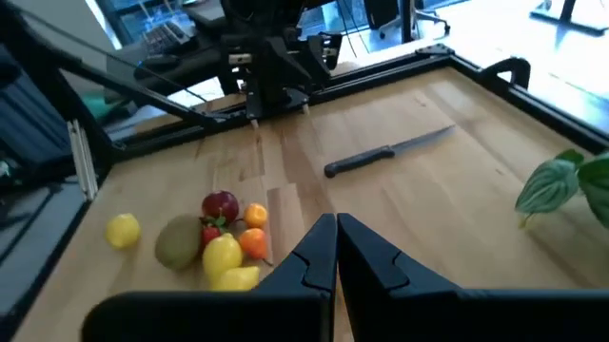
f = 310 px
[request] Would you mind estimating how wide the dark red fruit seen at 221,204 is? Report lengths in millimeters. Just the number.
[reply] 48
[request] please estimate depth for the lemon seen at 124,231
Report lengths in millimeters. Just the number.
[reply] 414
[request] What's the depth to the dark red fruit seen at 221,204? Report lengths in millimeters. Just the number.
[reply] 397
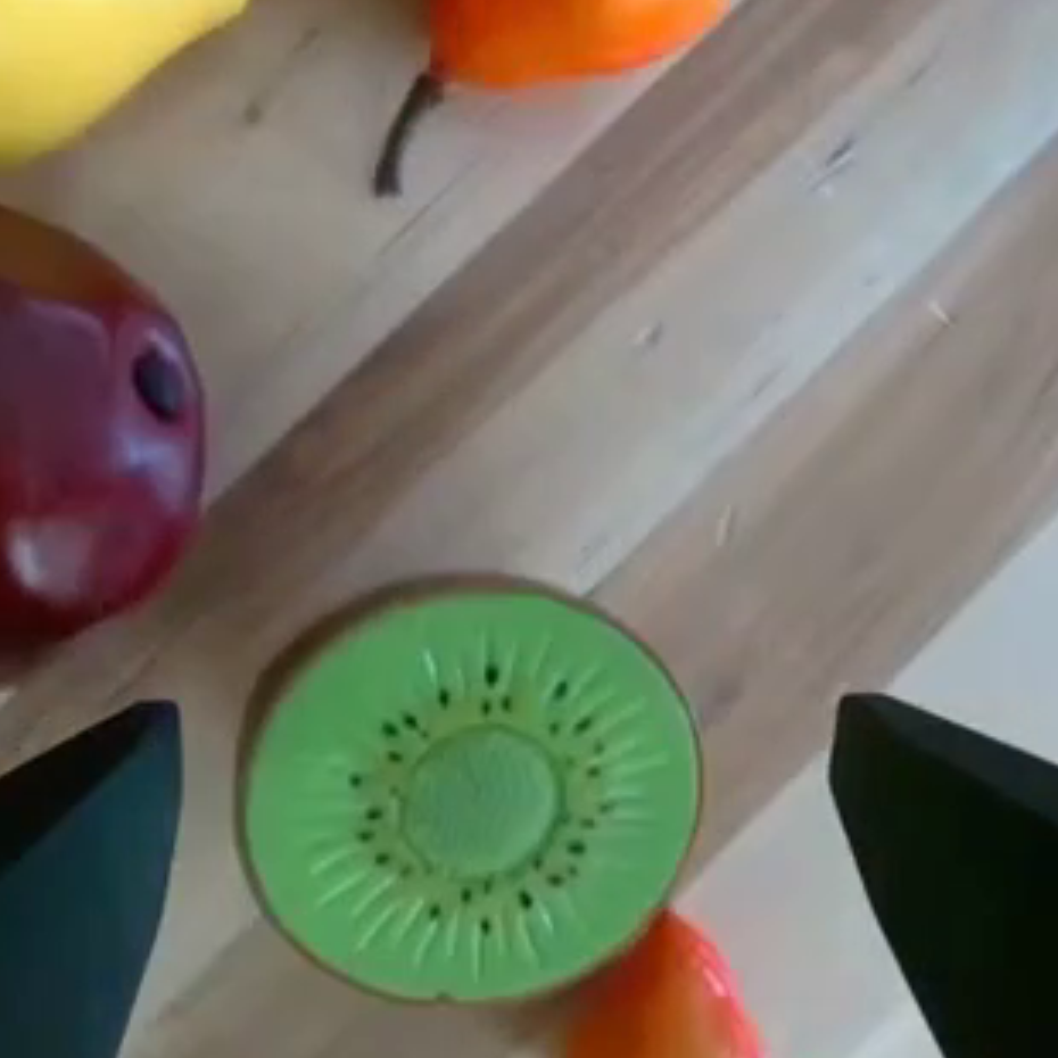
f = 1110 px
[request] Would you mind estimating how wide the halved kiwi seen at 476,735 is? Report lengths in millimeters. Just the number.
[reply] 50
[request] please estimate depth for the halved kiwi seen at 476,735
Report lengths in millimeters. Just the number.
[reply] 116
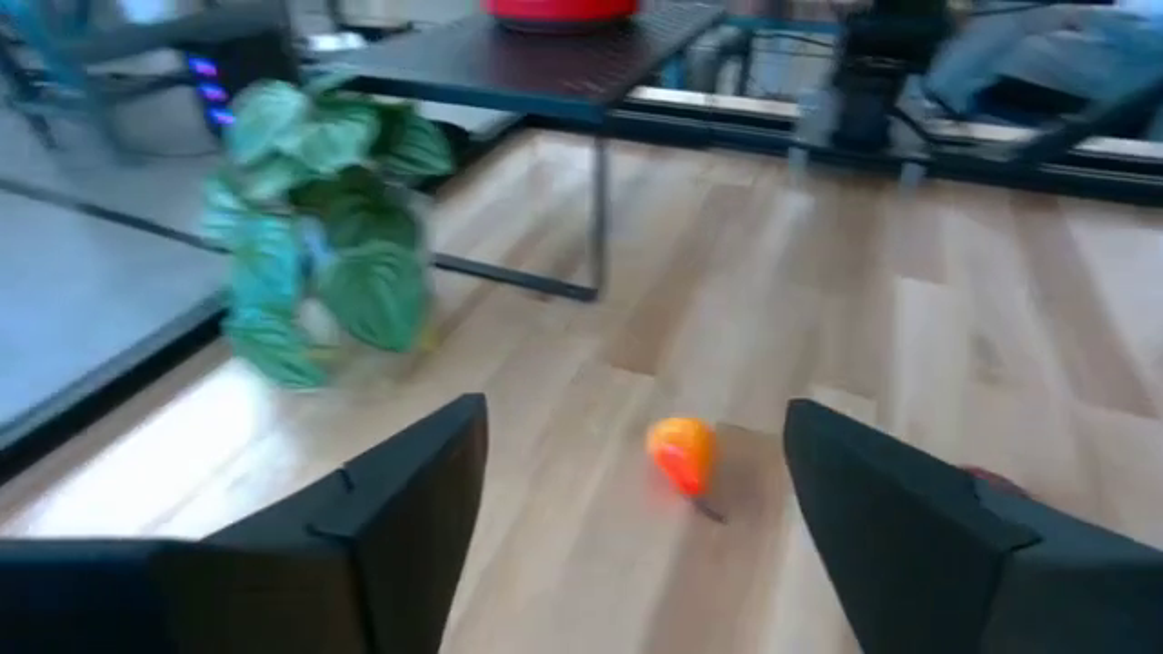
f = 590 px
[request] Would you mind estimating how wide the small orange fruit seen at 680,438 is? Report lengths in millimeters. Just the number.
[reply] 28
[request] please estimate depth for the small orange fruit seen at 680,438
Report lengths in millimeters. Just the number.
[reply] 282
